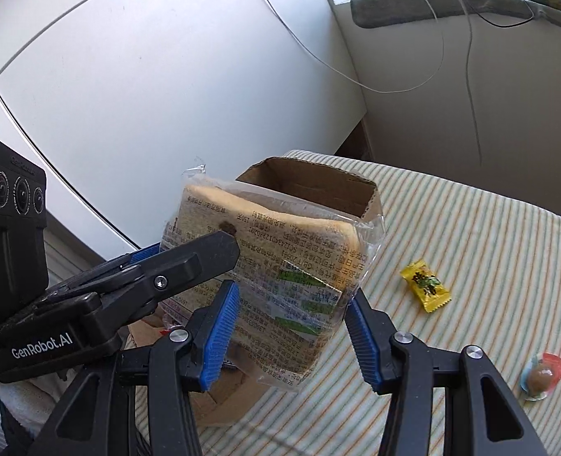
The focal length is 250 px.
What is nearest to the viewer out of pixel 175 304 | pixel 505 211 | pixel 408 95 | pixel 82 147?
pixel 175 304

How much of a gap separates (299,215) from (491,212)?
0.730 ft

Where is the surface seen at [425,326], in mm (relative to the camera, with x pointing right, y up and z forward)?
(118, -81, 172)

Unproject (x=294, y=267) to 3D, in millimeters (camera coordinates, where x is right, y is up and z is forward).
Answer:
(6, -16, 104)

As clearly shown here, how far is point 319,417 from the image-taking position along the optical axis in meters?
0.160

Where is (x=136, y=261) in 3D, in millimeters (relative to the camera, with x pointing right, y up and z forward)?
(-95, -22, 148)

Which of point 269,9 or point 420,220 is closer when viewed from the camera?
point 420,220

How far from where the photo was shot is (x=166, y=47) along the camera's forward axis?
0.250 metres

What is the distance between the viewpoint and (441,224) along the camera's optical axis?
216 mm

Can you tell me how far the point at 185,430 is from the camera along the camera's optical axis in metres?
0.040

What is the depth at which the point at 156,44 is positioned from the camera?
0.238 m

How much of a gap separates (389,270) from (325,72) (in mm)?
454

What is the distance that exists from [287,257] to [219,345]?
0.046 meters

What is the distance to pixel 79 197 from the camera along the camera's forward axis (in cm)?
23.7

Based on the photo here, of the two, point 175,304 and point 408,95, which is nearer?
point 175,304

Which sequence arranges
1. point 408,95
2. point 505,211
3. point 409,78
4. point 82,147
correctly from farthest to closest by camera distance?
point 408,95 → point 409,78 → point 82,147 → point 505,211

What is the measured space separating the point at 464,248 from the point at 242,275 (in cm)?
20.4

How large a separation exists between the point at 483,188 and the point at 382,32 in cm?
46.6

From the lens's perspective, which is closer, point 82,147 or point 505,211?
point 505,211

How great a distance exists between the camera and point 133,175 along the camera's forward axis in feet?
0.933

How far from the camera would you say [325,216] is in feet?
0.369

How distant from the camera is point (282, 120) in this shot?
0.435m

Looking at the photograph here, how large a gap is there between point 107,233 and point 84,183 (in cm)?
7.2
